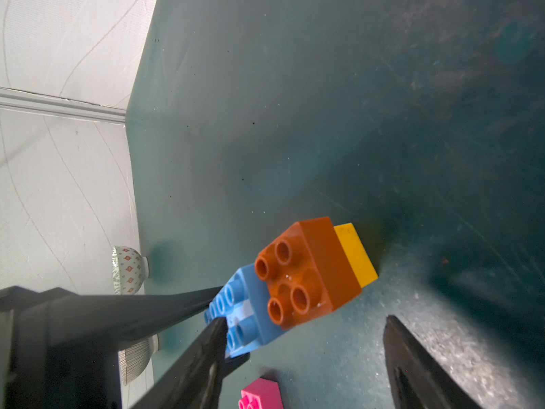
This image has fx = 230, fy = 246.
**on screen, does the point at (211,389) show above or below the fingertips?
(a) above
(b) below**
(b)

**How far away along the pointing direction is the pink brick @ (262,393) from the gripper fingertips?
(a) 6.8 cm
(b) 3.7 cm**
(b)

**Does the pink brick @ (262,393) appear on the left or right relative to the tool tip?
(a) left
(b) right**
(a)

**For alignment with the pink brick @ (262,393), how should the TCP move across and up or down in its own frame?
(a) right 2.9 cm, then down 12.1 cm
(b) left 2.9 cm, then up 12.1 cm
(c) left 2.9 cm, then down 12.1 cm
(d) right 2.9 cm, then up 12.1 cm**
(c)

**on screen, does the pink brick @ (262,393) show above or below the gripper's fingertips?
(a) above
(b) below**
(b)

